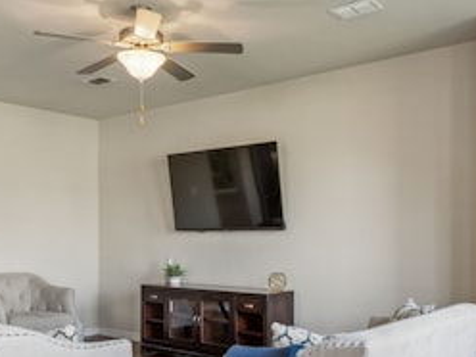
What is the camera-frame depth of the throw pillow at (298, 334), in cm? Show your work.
Edge pixels: (270, 336), (326, 336)
Actual span parallel to the image plane: about 25.3 cm
Apparent span = 326 - 270 = 56 px
Focal length: about 580 px
Distance = focal length * actual span / apparent span = 580 * 25.3 / 56 = 262.0 cm
